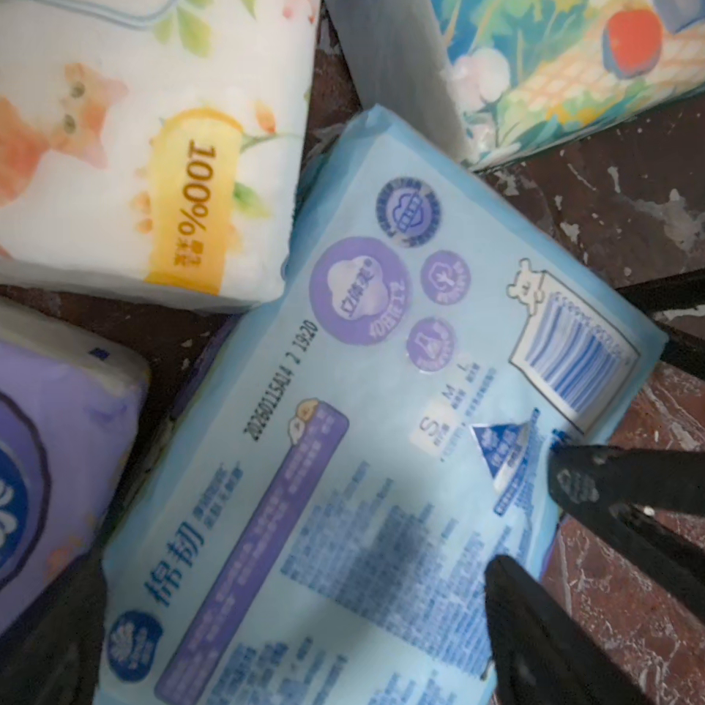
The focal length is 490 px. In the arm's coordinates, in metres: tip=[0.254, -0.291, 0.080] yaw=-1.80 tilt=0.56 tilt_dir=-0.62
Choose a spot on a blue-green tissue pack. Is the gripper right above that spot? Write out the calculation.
Blue-green tissue pack: pixel (442, 351)
Where the gripper would land: (292, 565)
Error right in the image ≈ 0.034 m
Error up in the image ≈ 0.042 m
Image right, in the arm's axes = (cos(yaw), sin(yaw)) = (cos(-1.80), sin(-1.80)) = (-0.227, -0.974)
Image up, in the arm's axes = (-sin(yaw), cos(yaw)) = (0.974, -0.227)
Move = error right × image right + error up × image up = 0.034 × (-0.227, -0.974) + 0.042 × (0.974, -0.227) = (0.033, -0.043) m
Goal = tip + move = (0.254, -0.291) + (0.033, -0.043) = (0.287, -0.334) m
Distance to move = √(0.033² + (-0.043)²) = 0.054 m
Lined up (within 0.02 m)? 0.054 ≥ 0.02, so no
